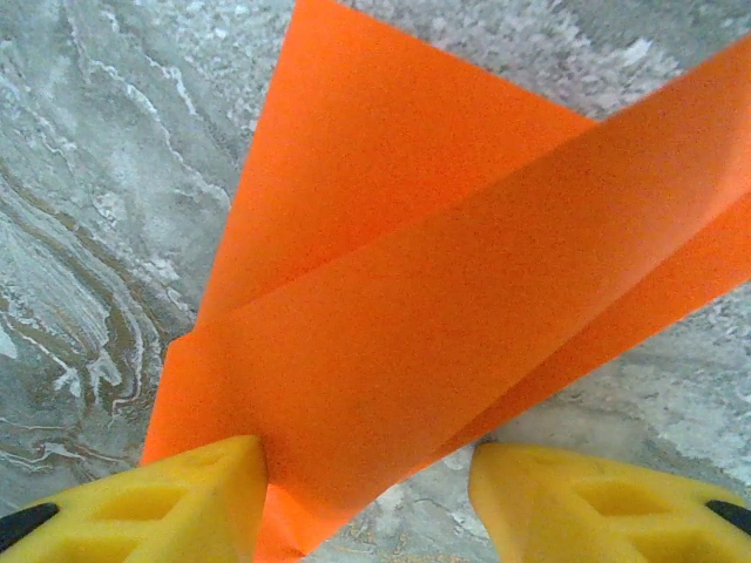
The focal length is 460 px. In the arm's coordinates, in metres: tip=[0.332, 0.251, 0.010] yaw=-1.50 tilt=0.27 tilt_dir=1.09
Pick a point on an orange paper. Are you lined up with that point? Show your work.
Orange paper: pixel (444, 245)
Going straight down, the gripper lands at: (382, 455)
Gap right in the picture: about 0.012 m
Gap up in the picture: about 0.045 m
Picture right, in the arm's axes = (cos(yaw), sin(yaw)) = (cos(-1.50), sin(-1.50)) = (0.071, -0.997)
Picture up, in the arm's axes = (-sin(yaw), cos(yaw)) = (0.997, 0.071)
Move = gap right * picture right + gap up * picture up = 0.012 * (0.071, -0.997) + 0.045 * (0.997, 0.071) = (0.046, -0.009) m
Target = tip + move = (0.332, 0.251) + (0.046, -0.009) = (0.378, 0.242) m
Length of the move = sqrt(0.046^2 + (-0.009)^2) = 0.047 m
Lined up (within 0.02 m)? 0.047 >= 0.02, so no
